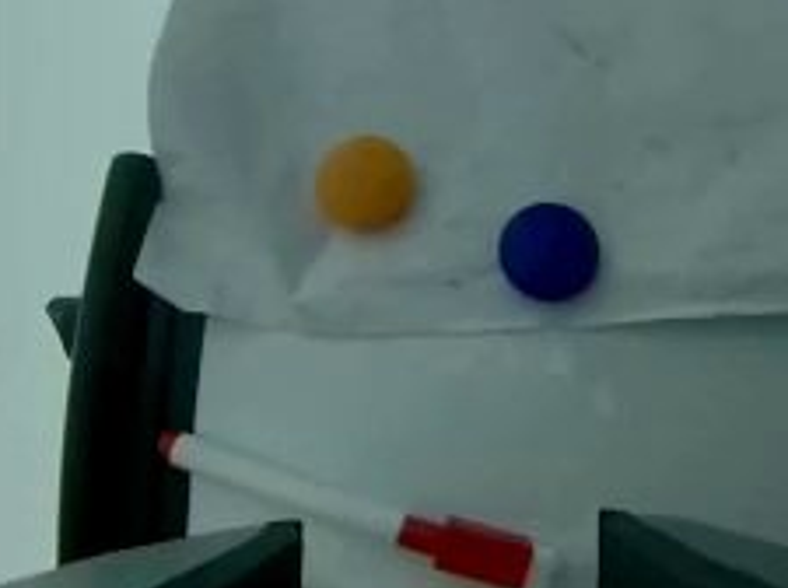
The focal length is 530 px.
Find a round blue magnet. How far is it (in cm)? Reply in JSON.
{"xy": [551, 250], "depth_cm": 14.8}
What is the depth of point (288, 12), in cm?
17.4
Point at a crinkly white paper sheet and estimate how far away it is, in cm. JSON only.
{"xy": [642, 33], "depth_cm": 16.5}
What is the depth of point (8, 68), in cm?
35.3
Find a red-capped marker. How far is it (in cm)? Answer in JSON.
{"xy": [355, 516], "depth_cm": 13.8}
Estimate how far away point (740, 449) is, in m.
0.142
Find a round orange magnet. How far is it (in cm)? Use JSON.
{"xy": [362, 183], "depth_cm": 15.7}
